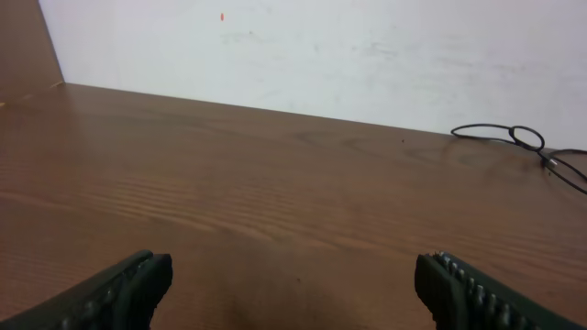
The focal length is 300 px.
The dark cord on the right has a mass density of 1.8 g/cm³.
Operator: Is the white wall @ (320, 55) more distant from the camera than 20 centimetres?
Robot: yes
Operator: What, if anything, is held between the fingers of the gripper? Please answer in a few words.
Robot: Nothing is being held.
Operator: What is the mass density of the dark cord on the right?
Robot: The mass density of the dark cord is 1.8 g/cm³.
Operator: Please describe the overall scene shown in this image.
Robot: The image shows a largely empty, brown surface with a wood-like grain, set before a pale backdrop. A thin, dark, looped cord lies towards the right edge. Two dark gripper fingers extend into view from the lower corners.
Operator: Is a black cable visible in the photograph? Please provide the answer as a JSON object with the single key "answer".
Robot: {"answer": "yes"}
